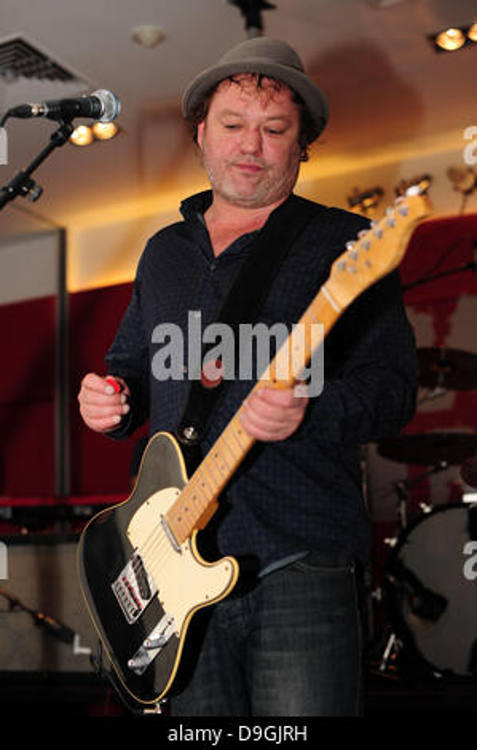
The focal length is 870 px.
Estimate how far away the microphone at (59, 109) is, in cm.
197.6
